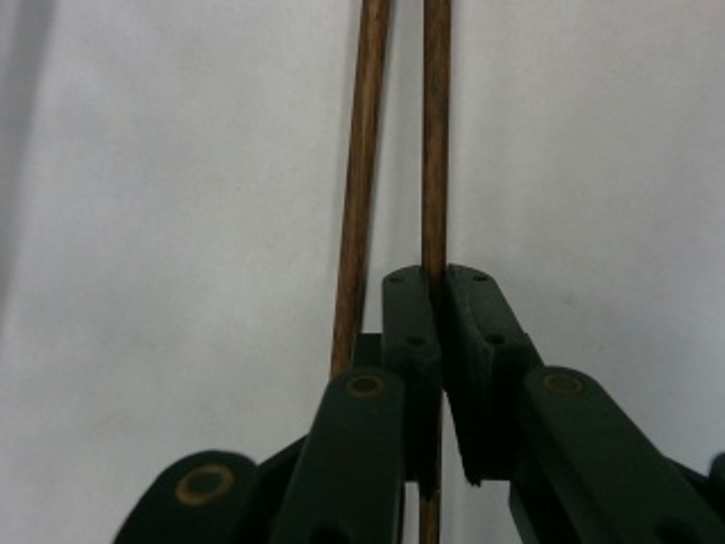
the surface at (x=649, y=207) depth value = 0.109m
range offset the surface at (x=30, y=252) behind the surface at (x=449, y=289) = 0.030m
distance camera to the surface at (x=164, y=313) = 0.120m
